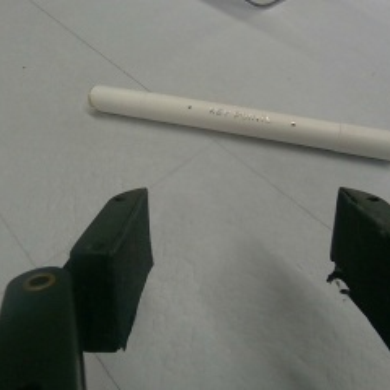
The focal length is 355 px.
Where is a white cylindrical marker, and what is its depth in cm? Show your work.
Pixel: (244, 122)
Edges: (244, 135), (249, 110)
Size in the image = sqrt((249 - 244)^2 + (135 - 110)^2) = 25 px
True size: about 1.2 cm
Distance from the camera = focal length * true size / size in the image = 355 * 1.2 / 25 = 17.0 cm
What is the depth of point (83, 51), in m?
0.210
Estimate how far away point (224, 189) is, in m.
0.151
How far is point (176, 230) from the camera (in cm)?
14.0
